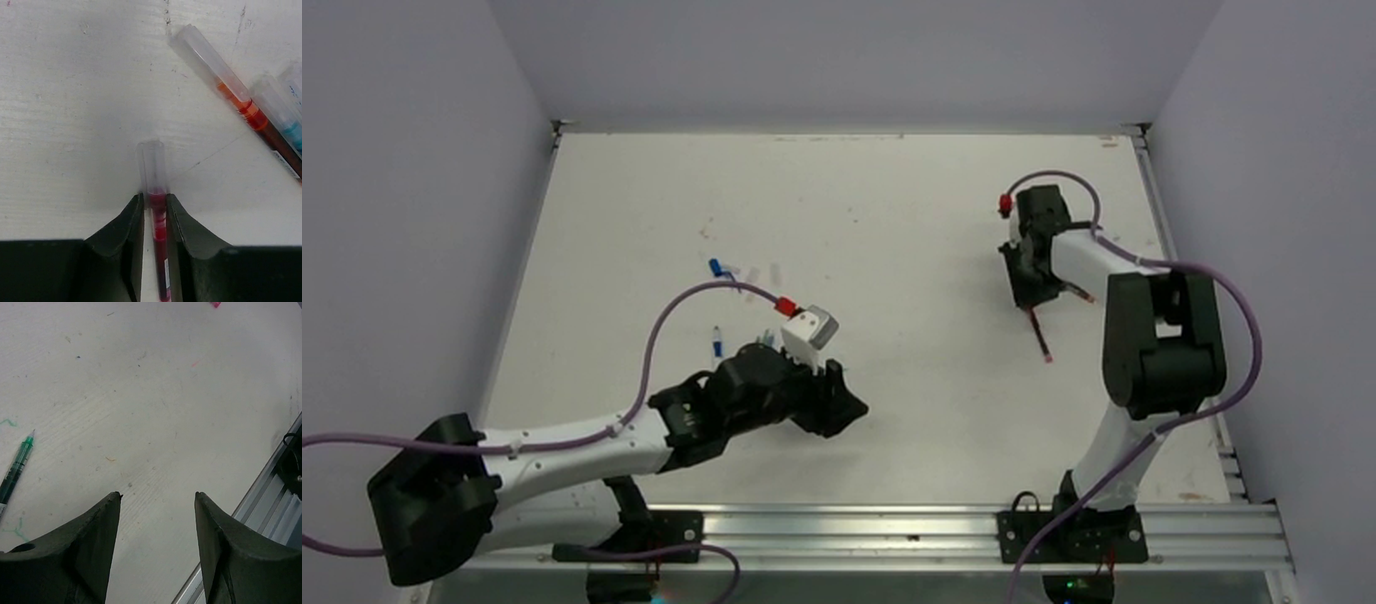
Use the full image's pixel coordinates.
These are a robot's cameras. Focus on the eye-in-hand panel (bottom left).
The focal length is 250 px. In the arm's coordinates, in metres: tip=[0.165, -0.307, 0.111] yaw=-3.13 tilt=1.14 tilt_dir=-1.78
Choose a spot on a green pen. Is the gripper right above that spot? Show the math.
Green pen: pixel (11, 484)
Going straight down, the gripper lands at: (117, 503)
Offset right in the picture ≈ -0.089 m
Offset up in the picture ≈ 0.012 m
Picture right, in the arm's axes = (cos(yaw), sin(yaw)) = (cos(-3.13), sin(-3.13)) = (-1.000, -0.012)
Picture up, in the arm's axes = (-sin(yaw), cos(yaw)) = (0.012, -1.000)
Move = offset right × picture right + offset up × picture up = -0.089 × (-1.000, -0.012) + 0.012 × (0.012, -1.000) = (0.089, -0.011) m
New position = tip + move = (0.165, -0.307) + (0.089, -0.011) = (0.254, -0.318) m
Length of the move = √(0.089² + (-0.011)²) = 0.090 m
Lined up (within 0.02 m)? 0.090 ≥ 0.02, so no
